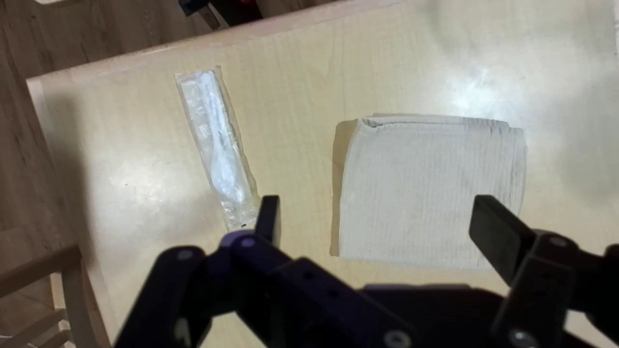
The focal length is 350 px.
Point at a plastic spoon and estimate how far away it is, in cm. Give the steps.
Location: (223, 165)
Opposite edges: (200, 155), (238, 143)
Span in pixels = √((238 − 200)² + (155 − 143)²) = 40 px
Actual span ≈ 5.0 cm
Distance = focal length × actual span ÷ span in pixels = 350 × 5.0 ÷ 40 = 43.8 cm
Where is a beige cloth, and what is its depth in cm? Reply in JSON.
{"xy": [425, 193], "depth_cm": 44.8}
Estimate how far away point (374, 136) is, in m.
0.423
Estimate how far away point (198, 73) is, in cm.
44.0
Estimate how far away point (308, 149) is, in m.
0.455
